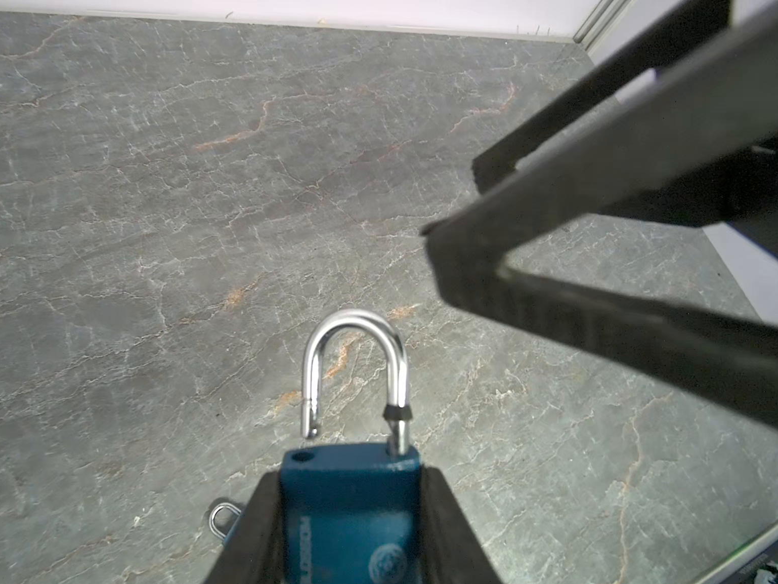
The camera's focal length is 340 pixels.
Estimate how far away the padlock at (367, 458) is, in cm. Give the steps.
Actual span ≈ 3.5 cm
Endpoints: (284, 458), (419, 458)
Span in pixels = 419 − 284 = 135 px
Distance = focal length × actual span / span in pixels = 340 × 3.5 / 135 = 8.8 cm
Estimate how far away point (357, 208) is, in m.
0.387
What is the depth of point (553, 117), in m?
0.119
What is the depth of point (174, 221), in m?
0.333
